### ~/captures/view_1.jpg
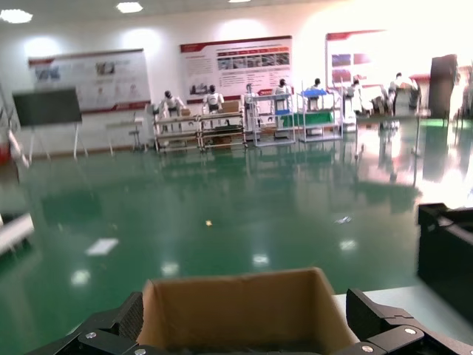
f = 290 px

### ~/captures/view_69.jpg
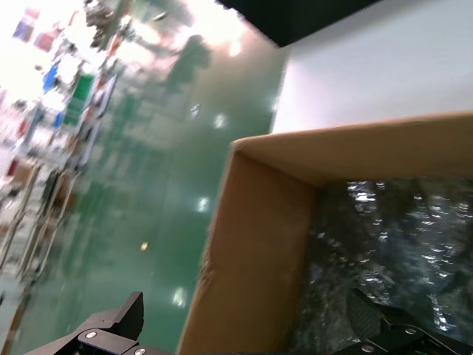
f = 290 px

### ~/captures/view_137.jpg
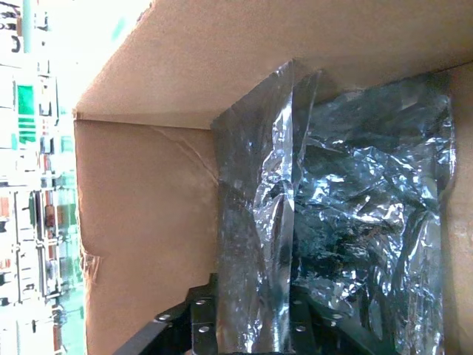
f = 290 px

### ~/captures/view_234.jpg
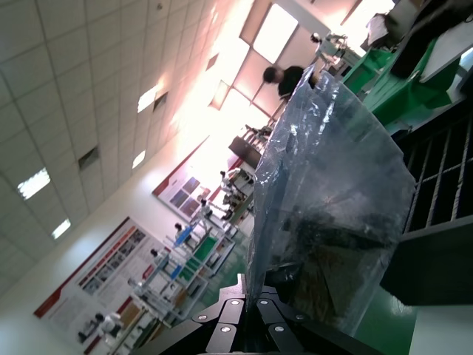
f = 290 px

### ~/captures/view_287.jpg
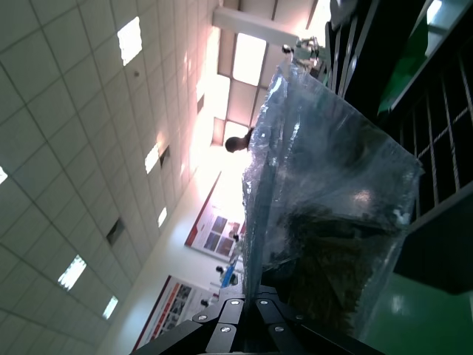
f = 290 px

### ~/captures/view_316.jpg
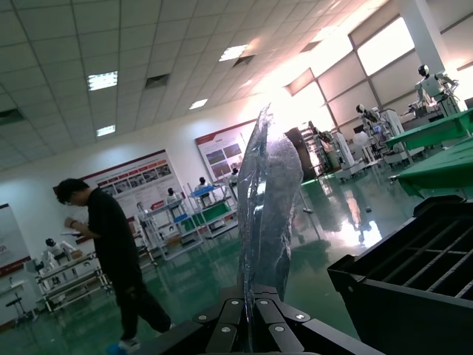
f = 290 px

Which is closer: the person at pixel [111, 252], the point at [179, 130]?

the person at pixel [111, 252]

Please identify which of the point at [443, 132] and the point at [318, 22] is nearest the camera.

the point at [443, 132]

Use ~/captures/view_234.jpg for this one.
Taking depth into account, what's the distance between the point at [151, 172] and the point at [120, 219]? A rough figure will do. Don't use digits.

one hundred sixty centimetres

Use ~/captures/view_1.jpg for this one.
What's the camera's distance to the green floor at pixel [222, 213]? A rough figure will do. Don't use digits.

three hundred nineteen centimetres

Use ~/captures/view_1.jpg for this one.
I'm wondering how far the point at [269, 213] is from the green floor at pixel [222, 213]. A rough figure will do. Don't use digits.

fifty-two centimetres

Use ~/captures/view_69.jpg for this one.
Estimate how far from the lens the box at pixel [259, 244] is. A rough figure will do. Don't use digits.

twenty-seven centimetres

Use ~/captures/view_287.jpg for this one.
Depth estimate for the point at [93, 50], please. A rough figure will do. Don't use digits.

two hundred eighty-two centimetres

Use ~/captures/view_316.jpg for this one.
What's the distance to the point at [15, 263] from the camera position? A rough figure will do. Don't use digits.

six hundred sixty-one centimetres

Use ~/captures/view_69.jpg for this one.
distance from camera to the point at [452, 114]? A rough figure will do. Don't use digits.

twelve centimetres

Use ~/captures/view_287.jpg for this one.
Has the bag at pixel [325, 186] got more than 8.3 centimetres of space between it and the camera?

yes

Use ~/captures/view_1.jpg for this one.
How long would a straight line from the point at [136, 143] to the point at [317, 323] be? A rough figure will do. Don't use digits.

seven hundred four centimetres

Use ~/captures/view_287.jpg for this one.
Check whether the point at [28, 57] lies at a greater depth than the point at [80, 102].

no

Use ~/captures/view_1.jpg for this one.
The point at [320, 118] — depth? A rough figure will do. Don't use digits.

six hundred fifty-eight centimetres

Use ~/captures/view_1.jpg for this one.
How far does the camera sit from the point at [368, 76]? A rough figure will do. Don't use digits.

six hundred sixty-nine centimetres

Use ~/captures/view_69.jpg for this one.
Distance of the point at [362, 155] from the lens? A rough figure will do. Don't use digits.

twenty centimetres

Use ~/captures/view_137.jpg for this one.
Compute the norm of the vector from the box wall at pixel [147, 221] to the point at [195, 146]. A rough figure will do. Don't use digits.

eight centimetres

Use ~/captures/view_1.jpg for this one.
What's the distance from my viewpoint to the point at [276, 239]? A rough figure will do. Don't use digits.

two hundred fifty-four centimetres

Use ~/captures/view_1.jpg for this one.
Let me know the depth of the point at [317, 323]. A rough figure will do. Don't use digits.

forty-one centimetres

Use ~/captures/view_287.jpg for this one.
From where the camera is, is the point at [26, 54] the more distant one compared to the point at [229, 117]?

no

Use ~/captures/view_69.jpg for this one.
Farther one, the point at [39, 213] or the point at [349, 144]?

the point at [39, 213]

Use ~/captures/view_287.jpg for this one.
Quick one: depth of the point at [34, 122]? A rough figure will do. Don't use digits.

two hundred forty centimetres

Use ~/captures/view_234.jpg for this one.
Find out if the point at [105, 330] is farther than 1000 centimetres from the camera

no

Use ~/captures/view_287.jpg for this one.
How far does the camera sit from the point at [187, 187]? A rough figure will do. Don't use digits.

seven hundred sixty-eight centimetres

